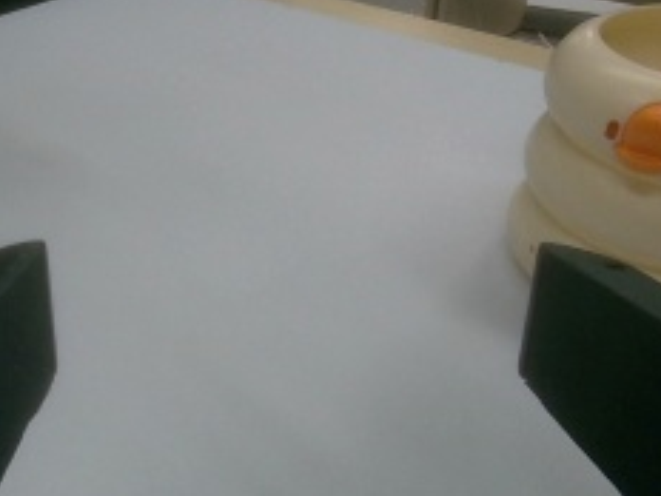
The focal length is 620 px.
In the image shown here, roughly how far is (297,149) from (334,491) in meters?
0.207

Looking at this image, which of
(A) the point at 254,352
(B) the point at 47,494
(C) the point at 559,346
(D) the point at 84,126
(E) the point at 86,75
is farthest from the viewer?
(E) the point at 86,75

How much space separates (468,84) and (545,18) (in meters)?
1.797

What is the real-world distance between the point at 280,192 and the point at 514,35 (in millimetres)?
1891

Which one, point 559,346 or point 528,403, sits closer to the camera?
point 559,346

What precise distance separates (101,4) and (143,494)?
0.471 m

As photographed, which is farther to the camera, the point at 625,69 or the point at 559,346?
the point at 625,69

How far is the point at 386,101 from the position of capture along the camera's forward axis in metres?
0.407

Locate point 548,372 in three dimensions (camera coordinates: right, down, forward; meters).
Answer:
(0.032, 0.018, 0.099)

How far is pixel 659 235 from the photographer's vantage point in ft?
0.742

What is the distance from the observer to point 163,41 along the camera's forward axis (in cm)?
47.1

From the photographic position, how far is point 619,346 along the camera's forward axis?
8.6 cm

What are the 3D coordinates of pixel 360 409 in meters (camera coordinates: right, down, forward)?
(0.010, 0.058, 0.229)

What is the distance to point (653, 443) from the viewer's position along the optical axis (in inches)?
3.21

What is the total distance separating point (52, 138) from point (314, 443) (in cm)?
25.3

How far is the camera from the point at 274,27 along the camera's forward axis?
0.496 m

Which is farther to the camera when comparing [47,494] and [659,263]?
[659,263]

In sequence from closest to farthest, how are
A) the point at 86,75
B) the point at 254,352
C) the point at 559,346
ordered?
the point at 559,346 < the point at 254,352 < the point at 86,75

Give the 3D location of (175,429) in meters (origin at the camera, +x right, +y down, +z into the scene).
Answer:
(-0.055, 0.064, 0.216)

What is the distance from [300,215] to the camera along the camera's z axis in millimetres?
312

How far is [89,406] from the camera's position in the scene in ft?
0.718

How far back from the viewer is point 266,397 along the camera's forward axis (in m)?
0.229
